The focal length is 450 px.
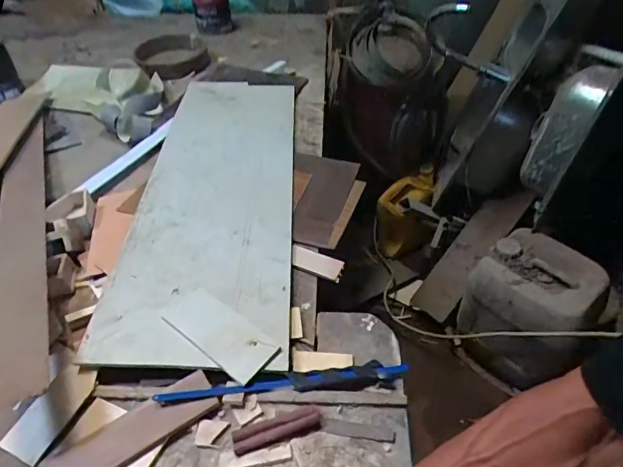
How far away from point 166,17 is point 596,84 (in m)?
1.24

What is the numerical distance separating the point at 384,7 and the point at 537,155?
1.839ft

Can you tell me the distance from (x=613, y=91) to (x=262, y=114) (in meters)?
0.79

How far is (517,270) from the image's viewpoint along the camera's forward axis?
3.736 feet

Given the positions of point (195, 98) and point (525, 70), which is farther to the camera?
point (525, 70)

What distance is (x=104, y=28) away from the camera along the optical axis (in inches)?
54.17

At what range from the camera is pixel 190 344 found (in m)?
0.57

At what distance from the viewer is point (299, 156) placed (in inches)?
34.73

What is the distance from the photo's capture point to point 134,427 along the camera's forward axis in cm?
50.7

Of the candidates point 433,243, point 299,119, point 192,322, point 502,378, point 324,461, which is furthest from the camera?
point 433,243

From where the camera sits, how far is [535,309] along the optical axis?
1062 mm

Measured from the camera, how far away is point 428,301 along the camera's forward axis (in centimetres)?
148.2

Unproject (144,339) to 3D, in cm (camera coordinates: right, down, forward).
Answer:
(-21.1, 13.4, 57.2)

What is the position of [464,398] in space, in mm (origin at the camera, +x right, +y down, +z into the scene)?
(442, 478, 1311)

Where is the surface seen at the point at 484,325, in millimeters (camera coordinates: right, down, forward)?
(494, 263, 1295)

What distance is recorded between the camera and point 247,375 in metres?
0.54

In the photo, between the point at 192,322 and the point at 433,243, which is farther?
the point at 433,243

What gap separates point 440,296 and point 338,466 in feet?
3.50

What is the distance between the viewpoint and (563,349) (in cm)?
106.4

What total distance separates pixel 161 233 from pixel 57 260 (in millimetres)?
149

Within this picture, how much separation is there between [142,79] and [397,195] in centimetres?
88.6

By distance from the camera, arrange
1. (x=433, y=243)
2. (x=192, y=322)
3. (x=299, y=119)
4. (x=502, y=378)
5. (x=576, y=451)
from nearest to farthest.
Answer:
(x=576, y=451)
(x=192, y=322)
(x=299, y=119)
(x=502, y=378)
(x=433, y=243)
